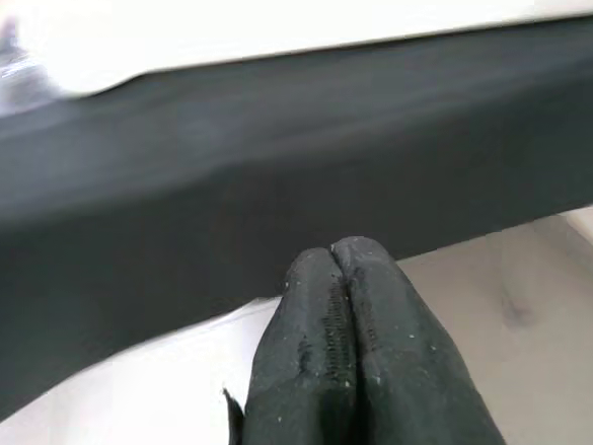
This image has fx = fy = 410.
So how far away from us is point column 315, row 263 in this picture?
8.1 cm

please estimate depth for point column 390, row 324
6.4 cm

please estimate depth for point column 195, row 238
21.0 cm

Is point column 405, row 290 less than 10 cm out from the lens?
Yes

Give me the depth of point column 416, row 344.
6.1 cm

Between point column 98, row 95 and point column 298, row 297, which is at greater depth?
Point column 98, row 95

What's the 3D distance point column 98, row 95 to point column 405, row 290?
24.7 cm

